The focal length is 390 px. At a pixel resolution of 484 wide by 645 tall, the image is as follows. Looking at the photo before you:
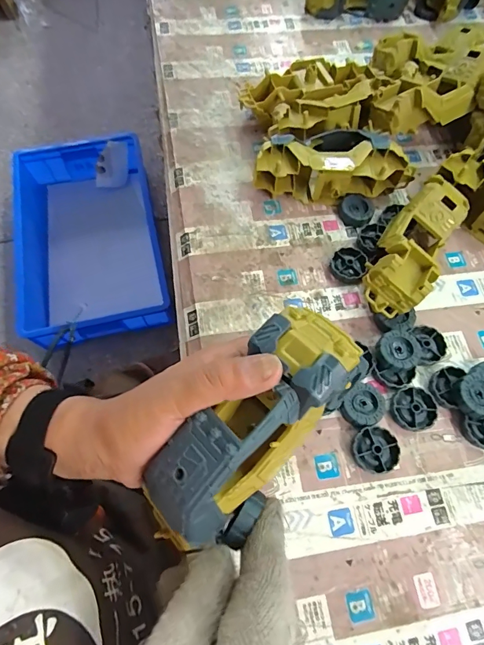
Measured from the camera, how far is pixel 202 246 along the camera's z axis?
43.0 centimetres

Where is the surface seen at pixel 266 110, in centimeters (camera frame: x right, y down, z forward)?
(3.0, -25.8, 47.7)

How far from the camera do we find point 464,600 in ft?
1.012

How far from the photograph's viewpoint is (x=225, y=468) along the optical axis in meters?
0.206

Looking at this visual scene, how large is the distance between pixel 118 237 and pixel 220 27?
823 millimetres

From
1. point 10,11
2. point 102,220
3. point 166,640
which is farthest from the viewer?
point 10,11

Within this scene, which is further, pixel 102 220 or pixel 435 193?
pixel 102 220

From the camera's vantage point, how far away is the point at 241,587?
211mm

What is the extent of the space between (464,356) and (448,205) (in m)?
0.155

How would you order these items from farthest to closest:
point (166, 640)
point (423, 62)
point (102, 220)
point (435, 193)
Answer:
point (102, 220)
point (423, 62)
point (435, 193)
point (166, 640)

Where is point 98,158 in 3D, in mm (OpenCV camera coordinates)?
(-479, -545, 1302)

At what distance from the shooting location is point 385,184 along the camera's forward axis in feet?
1.461

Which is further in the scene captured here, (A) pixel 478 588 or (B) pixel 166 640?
(A) pixel 478 588

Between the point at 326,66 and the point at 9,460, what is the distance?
555mm

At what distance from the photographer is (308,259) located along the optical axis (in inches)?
16.84

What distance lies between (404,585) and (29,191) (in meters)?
1.447

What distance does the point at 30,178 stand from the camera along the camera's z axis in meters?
1.292

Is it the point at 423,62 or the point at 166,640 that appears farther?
the point at 423,62

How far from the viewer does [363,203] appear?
45.0 cm

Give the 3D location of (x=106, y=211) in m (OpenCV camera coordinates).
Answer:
(-0.455, -0.375, 1.317)

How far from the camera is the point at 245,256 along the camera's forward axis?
429 millimetres

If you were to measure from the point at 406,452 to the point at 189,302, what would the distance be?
0.820 ft

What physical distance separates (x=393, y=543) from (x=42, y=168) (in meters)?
1.418
